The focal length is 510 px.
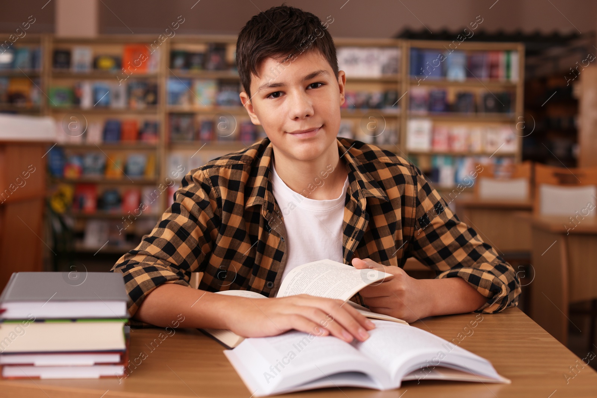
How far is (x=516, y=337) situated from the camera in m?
0.92

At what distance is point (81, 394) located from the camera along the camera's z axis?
67 centimetres

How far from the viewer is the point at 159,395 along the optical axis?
65cm

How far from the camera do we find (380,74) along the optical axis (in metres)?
5.46

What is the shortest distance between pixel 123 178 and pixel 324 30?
4.77 m

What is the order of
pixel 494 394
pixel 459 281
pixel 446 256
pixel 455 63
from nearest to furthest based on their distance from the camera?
pixel 494 394 → pixel 459 281 → pixel 446 256 → pixel 455 63

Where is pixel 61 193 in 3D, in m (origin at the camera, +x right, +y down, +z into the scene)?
(-2.14, -0.05, 4.61)

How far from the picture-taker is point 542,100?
785cm

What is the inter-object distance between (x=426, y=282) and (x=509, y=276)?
0.80 feet

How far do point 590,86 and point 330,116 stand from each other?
230 inches

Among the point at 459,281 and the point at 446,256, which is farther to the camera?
the point at 446,256

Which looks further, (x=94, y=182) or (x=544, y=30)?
(x=544, y=30)

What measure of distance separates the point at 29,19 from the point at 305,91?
791cm

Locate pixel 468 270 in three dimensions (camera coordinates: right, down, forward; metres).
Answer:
(0.37, 0.16, 1.12)

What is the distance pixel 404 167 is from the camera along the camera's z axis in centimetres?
138

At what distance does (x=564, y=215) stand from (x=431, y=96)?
283cm

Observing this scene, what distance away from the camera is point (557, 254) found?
2.40 meters

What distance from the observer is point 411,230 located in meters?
1.34

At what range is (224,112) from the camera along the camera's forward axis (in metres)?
5.52

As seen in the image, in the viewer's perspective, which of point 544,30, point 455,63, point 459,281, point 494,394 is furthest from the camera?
point 544,30

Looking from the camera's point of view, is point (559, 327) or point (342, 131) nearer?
point (559, 327)

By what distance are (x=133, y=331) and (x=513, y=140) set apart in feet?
17.6

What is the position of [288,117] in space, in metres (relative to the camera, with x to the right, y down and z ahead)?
(-0.02, -0.19, 1.19)
